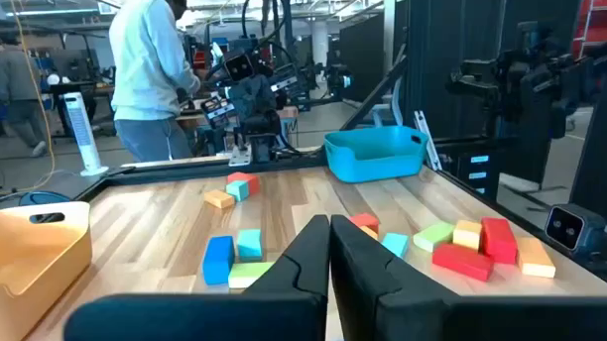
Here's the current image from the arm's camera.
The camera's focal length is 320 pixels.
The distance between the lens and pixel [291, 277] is 0.06m.
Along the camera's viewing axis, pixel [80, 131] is 3.47m out.
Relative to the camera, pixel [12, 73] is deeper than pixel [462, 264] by 3.35m.
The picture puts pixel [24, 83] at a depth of 3.80m.
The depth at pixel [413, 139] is 0.72m.
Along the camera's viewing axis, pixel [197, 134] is 1.82m out.
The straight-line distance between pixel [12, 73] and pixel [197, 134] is 3.51m.
